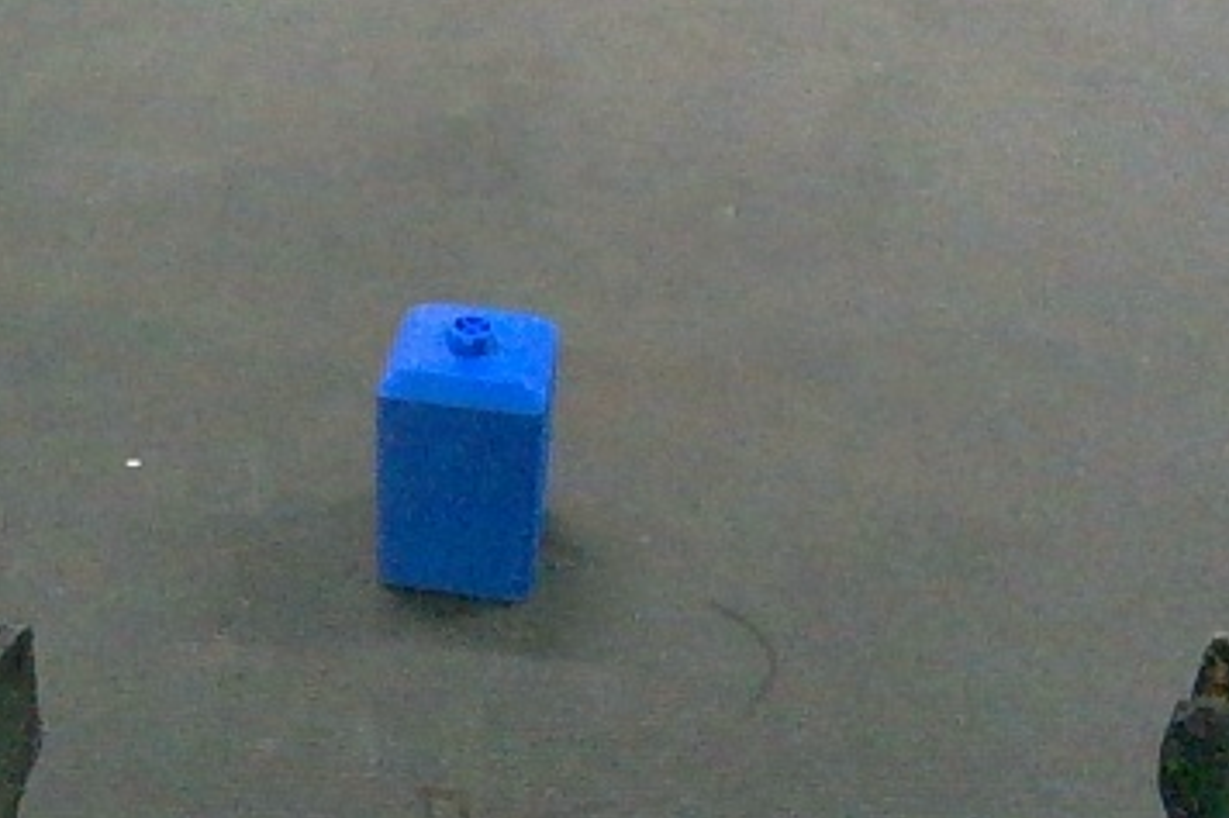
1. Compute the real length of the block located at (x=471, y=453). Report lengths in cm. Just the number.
8.4
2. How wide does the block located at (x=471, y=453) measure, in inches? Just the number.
1.8
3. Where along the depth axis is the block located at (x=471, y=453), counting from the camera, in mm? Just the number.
376
